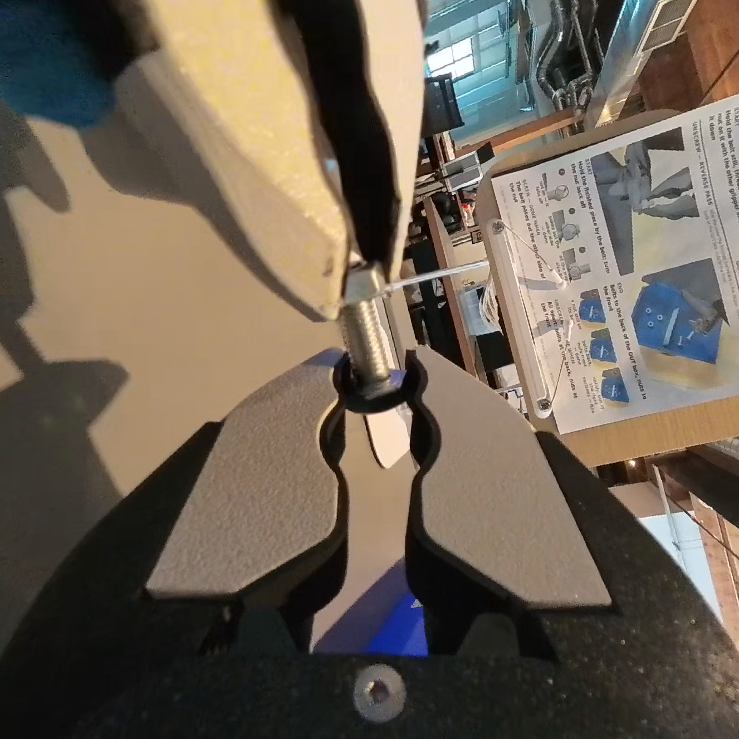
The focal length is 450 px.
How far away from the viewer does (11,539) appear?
0.383ft

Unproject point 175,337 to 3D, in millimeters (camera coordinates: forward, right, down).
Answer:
(196, -84, -13)

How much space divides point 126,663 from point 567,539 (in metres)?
0.065

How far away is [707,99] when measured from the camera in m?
4.014

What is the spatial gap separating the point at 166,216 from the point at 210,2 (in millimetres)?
164

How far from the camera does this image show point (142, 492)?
7.8cm

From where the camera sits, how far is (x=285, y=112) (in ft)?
0.255

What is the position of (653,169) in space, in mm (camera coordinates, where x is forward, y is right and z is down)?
(453, 286, -200)

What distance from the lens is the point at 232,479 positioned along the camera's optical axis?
81 mm

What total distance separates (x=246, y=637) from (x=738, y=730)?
0.194 ft

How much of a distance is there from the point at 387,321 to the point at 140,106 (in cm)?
51.0

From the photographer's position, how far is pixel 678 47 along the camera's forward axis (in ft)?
14.492

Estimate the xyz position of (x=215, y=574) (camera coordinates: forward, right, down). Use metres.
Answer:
(0.065, -0.022, 0.030)

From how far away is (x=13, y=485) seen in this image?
12.1cm

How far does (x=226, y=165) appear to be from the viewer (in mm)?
73

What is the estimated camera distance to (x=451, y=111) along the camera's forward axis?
3.657 m
